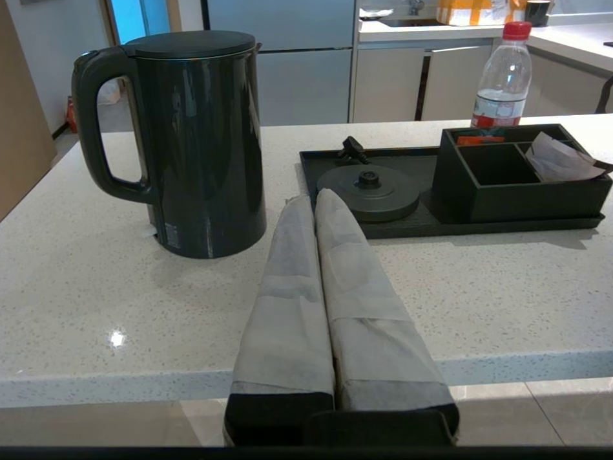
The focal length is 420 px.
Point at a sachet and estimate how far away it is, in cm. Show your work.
Position in the image: (561, 162)
Edge pixels: (560, 181), (576, 149)
Size in the image = √((576 − 560)² + (181 − 149)²) = 36 px
True size ≈ 4.2 cm
Depth = focal length × true size ÷ size in the image = 420 × 4.2 ÷ 36 = 49.0 cm
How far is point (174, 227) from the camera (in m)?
0.471
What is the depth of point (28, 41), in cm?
282.2
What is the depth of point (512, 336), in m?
0.385
